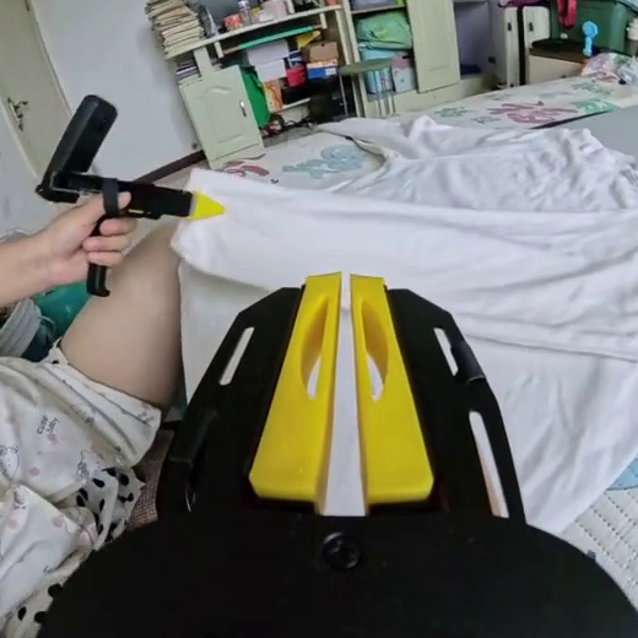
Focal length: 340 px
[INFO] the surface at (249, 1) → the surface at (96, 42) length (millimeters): 1537
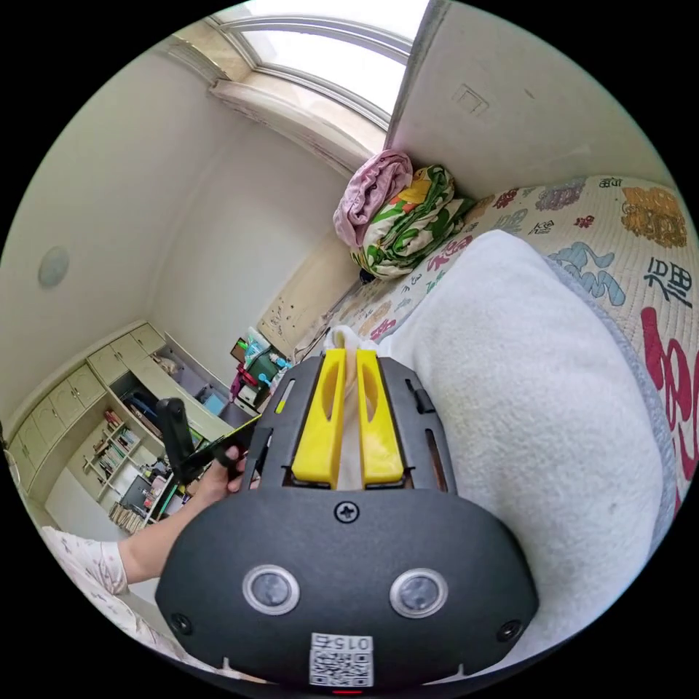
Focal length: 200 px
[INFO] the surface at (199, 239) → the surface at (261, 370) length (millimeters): 2349
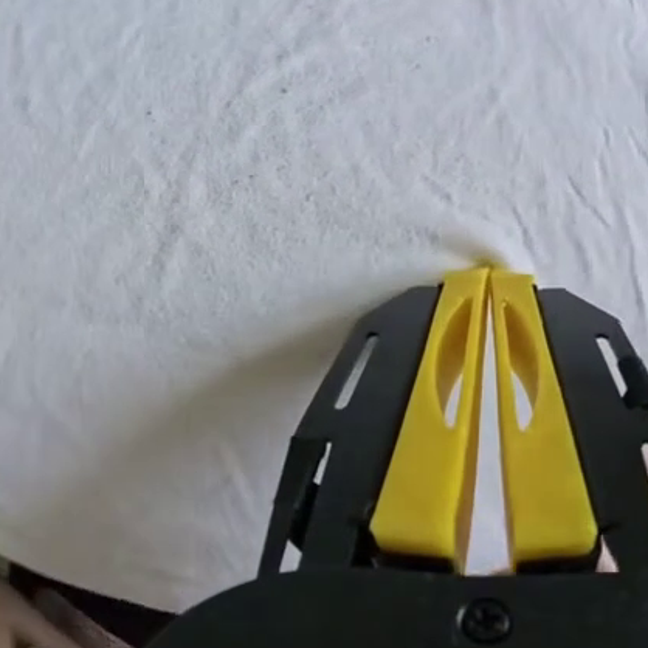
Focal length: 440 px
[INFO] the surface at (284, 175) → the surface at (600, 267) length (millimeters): 258
